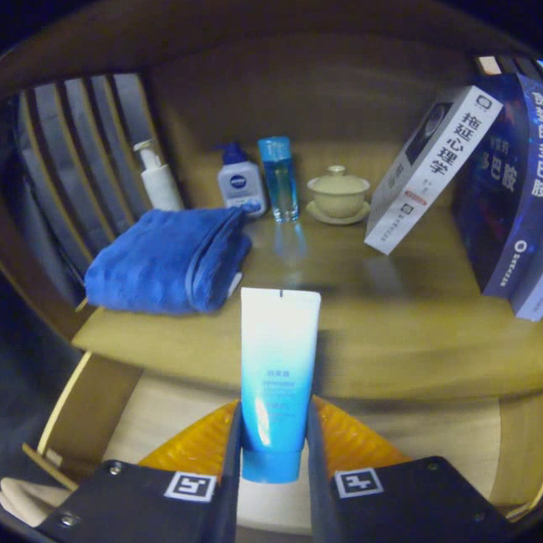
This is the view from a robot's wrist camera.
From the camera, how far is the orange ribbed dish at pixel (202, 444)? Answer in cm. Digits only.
8.8
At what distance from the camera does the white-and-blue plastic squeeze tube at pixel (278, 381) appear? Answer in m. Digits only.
0.120
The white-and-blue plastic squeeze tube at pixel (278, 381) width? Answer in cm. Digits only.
3.3
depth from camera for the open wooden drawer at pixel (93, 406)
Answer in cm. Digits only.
25.7
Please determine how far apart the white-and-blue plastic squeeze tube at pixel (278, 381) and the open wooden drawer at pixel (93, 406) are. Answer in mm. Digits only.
284
